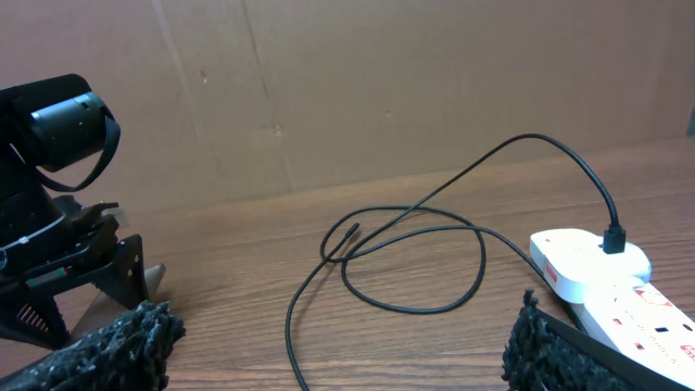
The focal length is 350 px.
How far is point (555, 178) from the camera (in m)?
0.512
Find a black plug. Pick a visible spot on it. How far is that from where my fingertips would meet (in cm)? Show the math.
Where the fingertips would meet: pixel (343, 323), depth ≈ 9.5 cm
Black plug: pixel (614, 234), depth ≈ 27.9 cm
Forward = object depth − fingertip depth = 27.9 − 9.5 = 18.4 cm
Right of the fingertips ≈ 21.6 cm
Down from the fingertips ≈ -0.3 cm
Distance = √(forward² + right² + down²) = √(18.4² + 21.6² + (-0.3)²) = 28.4 cm
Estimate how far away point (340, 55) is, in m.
0.560
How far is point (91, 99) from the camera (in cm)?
30.1
